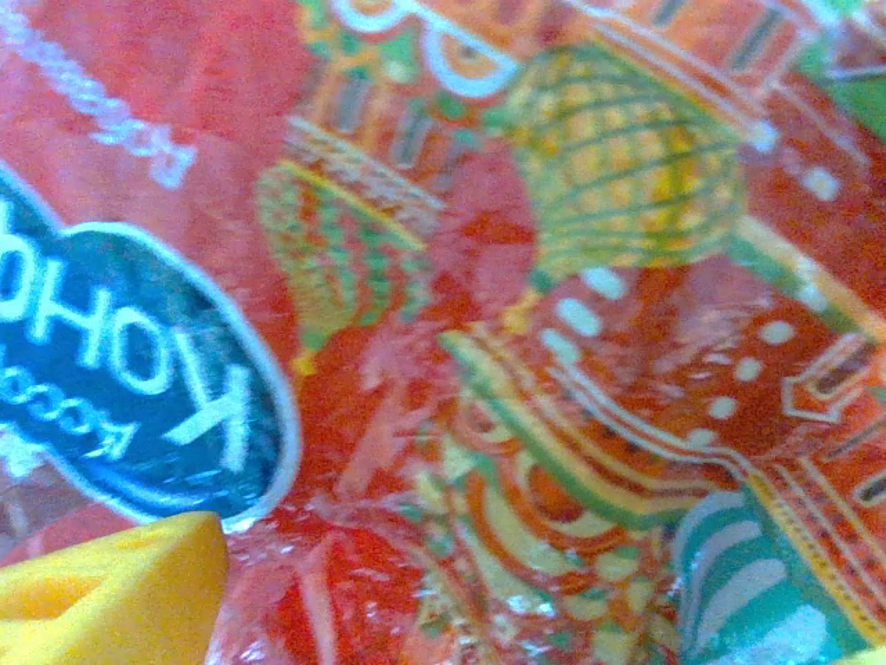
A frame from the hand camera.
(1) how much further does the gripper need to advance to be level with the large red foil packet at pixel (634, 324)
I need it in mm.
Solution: 8 mm
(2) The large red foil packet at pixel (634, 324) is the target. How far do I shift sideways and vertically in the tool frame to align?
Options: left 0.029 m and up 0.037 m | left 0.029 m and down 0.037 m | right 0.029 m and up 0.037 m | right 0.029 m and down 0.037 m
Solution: right 0.029 m and up 0.037 m
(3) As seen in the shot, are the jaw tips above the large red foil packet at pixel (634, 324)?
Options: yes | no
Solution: no
